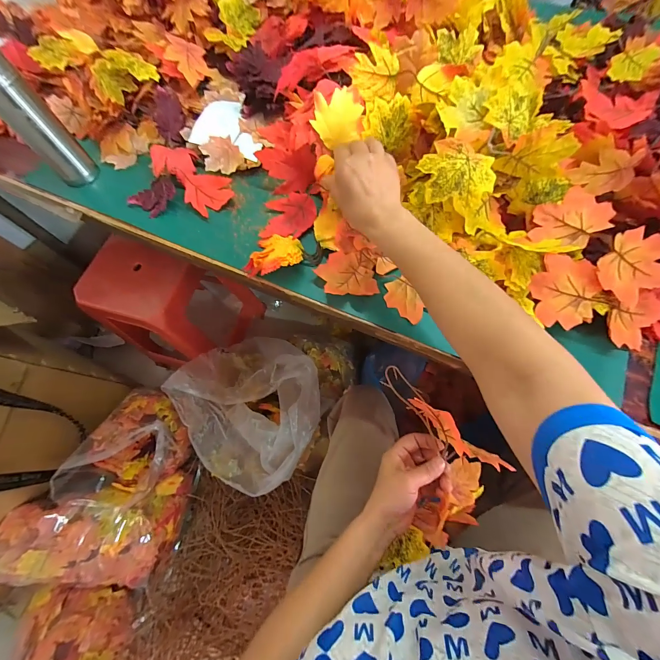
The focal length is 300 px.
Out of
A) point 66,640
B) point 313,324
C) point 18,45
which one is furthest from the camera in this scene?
point 313,324

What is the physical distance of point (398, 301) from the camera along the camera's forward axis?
43.3 centimetres

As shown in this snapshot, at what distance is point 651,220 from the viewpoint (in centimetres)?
39.3

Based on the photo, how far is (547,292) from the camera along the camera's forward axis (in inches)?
14.95

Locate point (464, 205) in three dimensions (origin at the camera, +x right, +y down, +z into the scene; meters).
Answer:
(0.170, -0.157, 0.381)

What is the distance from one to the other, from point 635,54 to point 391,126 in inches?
19.98

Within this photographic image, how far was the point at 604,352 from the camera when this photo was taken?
0.378 meters

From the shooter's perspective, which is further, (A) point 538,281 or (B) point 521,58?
(B) point 521,58

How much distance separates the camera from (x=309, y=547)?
51.1 cm

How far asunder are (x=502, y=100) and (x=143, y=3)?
782 mm

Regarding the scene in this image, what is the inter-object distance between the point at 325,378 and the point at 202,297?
2.196ft

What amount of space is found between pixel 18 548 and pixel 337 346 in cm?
93.8

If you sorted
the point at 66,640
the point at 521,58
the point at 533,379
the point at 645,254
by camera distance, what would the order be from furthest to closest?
the point at 66,640 → the point at 521,58 → the point at 645,254 → the point at 533,379

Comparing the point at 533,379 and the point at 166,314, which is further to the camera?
the point at 166,314

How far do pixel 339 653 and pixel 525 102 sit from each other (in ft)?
1.979

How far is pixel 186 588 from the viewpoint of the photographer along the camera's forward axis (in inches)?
32.66

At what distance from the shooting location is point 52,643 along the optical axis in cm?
72.0

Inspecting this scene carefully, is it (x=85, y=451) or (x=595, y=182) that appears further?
(x=85, y=451)

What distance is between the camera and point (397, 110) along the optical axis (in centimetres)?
41.6

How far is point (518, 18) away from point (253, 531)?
130.9 centimetres

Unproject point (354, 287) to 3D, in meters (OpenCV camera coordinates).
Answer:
(0.036, -0.062, 0.443)

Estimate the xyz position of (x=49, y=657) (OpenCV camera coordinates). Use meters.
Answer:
(-0.649, 0.758, 0.701)

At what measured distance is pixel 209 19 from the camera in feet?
2.166
